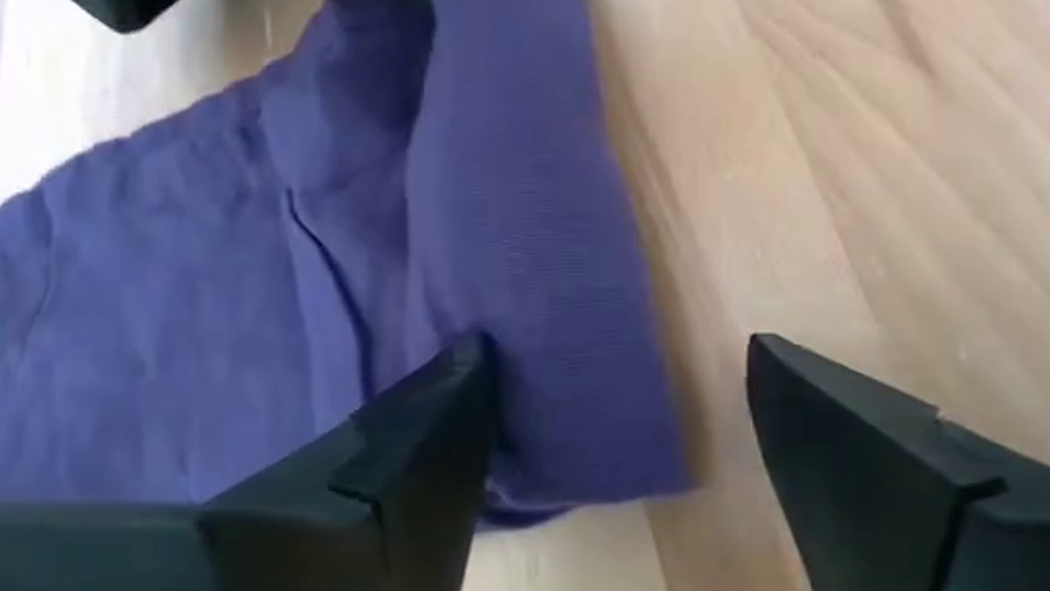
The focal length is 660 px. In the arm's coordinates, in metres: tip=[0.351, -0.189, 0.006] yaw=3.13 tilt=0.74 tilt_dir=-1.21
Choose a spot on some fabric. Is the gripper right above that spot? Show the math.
Fabric: at (372, 206)
Going straight down, the gripper lands at: (622, 376)
Offset right in the picture: about -0.056 m
Offset up in the picture: about 0.039 m
Picture right, in the arm's axes = (cos(yaw), sin(yaw)) = (cos(3.13), sin(3.13)) = (-1.000, 0.012)
Picture up, in the arm's axes = (-sin(yaw), cos(yaw)) = (-0.012, -1.000)
Move = offset right * picture right + offset up * picture up = -0.056 * (-1.000, 0.012) + 0.039 * (-0.012, -1.000) = (0.056, -0.040) m
Target = tip + move = (0.351, -0.189) + (0.056, -0.040) = (0.407, -0.229) m
Distance to move = sqrt(0.056^2 + (-0.040)^2) = 0.069 m
Lined up (within 0.02 m)? 0.069 >= 0.02, so no
